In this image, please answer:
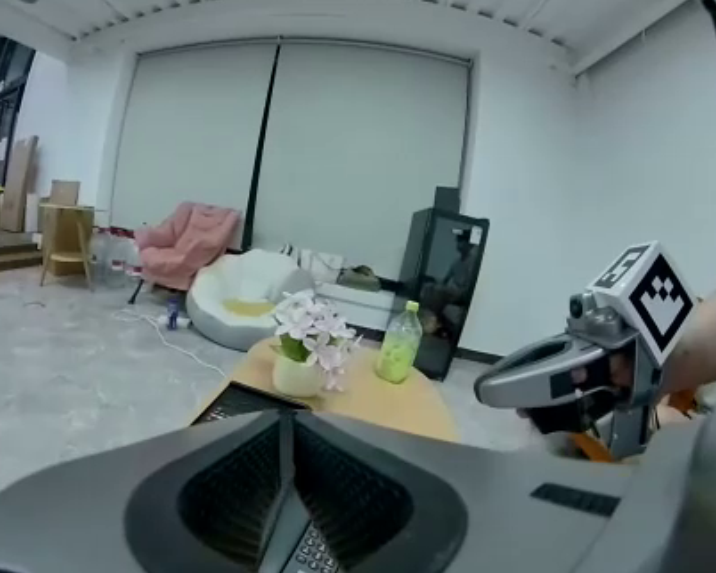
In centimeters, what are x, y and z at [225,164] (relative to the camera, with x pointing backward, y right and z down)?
(-209.7, -115.2, -112.4)

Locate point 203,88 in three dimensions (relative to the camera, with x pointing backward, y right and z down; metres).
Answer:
(-1.940, -1.369, -1.952)

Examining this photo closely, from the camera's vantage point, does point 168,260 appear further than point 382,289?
No

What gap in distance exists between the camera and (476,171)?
203.9cm

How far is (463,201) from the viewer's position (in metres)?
2.11

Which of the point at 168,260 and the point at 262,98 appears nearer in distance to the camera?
the point at 168,260

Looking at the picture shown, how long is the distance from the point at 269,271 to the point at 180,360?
937 mm

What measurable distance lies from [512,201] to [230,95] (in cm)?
260.7

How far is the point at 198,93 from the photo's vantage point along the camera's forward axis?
1.94 meters

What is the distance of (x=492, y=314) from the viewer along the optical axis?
2.21 metres

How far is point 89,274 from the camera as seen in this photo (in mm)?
1560

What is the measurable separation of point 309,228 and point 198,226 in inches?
37.69

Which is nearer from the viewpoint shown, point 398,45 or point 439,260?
point 439,260

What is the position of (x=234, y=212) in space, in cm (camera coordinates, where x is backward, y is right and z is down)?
(-205.3, -102.1, -63.5)

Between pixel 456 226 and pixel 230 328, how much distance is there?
4.804 feet

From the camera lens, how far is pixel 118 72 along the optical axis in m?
1.63

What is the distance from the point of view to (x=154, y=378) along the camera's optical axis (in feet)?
3.19

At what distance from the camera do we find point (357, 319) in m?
2.21

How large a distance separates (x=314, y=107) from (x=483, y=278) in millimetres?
1988

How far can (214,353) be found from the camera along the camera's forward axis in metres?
1.36

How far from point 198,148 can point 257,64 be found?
982 millimetres
